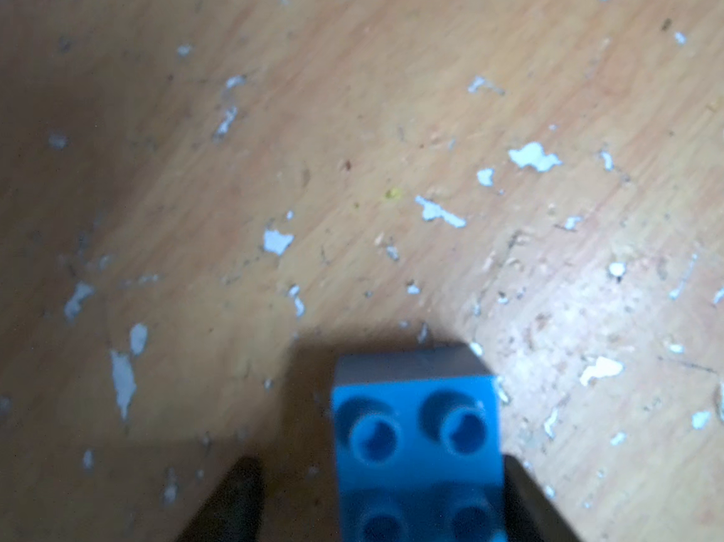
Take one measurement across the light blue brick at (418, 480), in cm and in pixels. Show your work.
Real size ≈ 3.0 cm
Opposite edges: (338, 486), (504, 475)
Size in the image = √((504 − 338)² + (486 − 475)²) = 166 px
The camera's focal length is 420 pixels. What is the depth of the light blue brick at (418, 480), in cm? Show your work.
Distance = focal length × real size / size in the image = 420 × 3.0 / 166 = 7.6 cm
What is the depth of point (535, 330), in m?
0.10
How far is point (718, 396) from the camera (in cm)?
10.1
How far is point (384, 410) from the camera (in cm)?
7.5
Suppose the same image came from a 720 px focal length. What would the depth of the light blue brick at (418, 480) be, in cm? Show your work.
Distance = focal length × real size / size in the image = 720 × 3.0 / 166 = 13.0 cm
